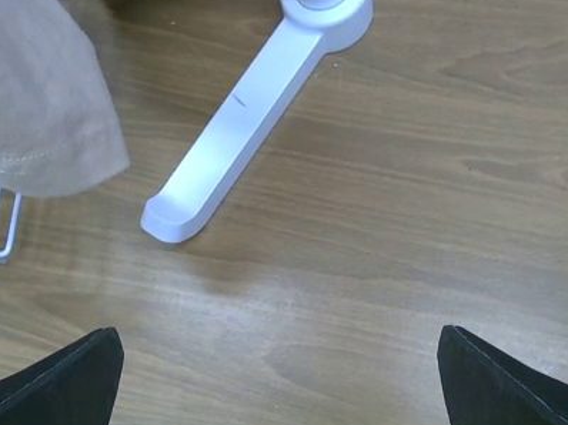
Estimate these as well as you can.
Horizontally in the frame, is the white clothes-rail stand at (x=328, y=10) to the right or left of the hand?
right

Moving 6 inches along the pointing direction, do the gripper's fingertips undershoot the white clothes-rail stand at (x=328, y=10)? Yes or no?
yes

